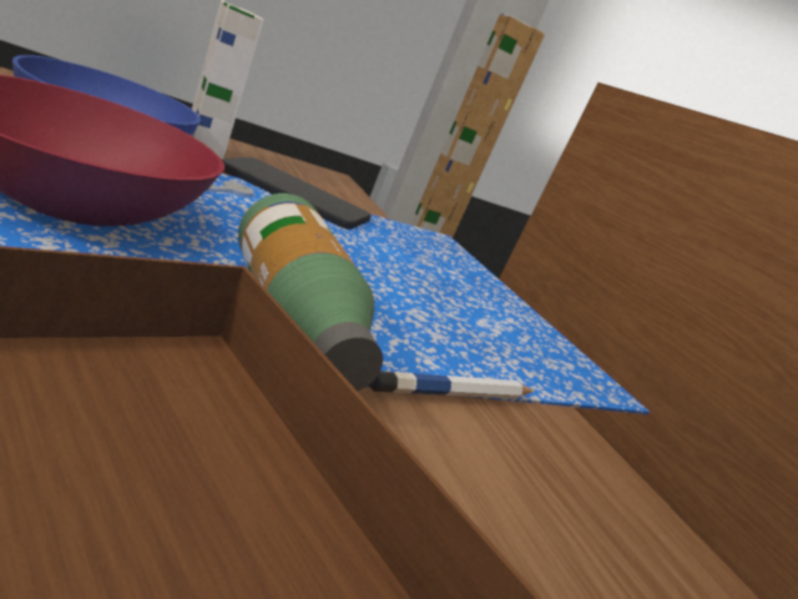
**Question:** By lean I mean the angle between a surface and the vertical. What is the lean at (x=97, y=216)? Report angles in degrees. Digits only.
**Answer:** 48

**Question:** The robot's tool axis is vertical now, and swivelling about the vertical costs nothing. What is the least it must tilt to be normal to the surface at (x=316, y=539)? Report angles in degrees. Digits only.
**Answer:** 0

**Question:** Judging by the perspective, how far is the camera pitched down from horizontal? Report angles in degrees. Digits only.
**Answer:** 20

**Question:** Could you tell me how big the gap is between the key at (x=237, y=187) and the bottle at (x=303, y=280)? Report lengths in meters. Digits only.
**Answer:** 0.136

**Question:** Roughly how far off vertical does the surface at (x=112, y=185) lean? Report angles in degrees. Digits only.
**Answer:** 23

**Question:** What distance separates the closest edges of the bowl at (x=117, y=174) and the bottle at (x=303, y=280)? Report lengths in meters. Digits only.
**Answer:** 0.026

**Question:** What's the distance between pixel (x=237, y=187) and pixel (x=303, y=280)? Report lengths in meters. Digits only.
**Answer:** 0.269

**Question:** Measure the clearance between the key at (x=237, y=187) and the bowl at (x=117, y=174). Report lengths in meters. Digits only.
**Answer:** 0.062

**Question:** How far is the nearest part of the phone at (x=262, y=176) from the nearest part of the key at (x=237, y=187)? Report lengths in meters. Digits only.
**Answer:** 0.023

